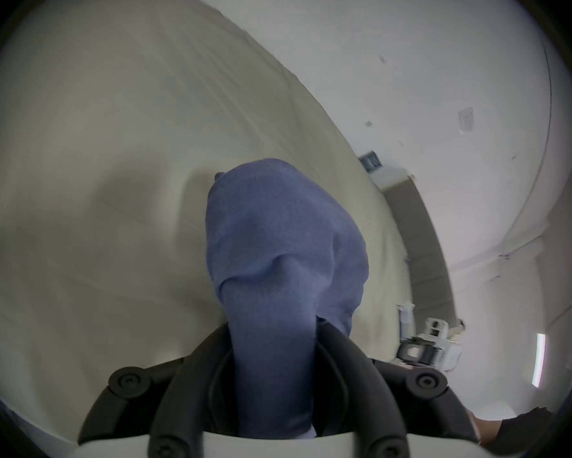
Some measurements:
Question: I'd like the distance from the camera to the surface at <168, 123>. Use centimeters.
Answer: 13.0 centimeters.

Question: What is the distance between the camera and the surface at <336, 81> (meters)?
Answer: 0.775 meters.

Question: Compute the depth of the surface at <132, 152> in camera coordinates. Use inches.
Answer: 3.9 inches.

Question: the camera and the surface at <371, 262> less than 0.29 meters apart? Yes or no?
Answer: No.

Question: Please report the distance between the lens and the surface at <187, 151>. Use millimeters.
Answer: 142 millimeters.

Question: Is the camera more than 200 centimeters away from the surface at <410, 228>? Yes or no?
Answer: No.

